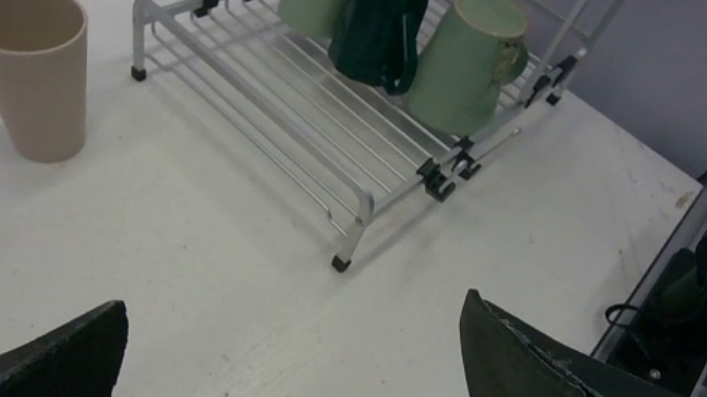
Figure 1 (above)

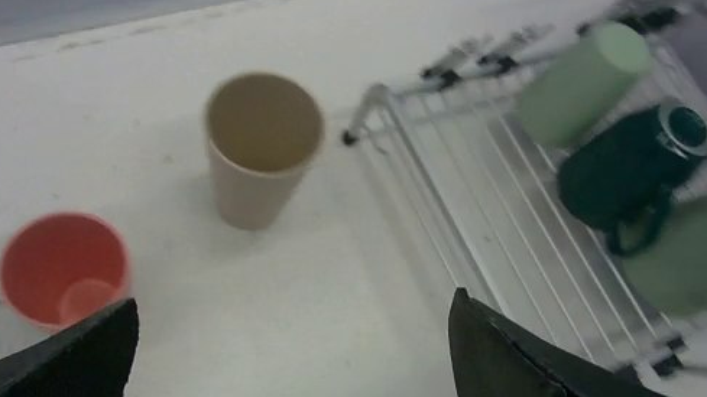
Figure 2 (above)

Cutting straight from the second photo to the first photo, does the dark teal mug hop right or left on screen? left
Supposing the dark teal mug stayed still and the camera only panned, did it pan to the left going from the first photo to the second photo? yes
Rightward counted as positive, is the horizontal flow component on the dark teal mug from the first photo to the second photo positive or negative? positive
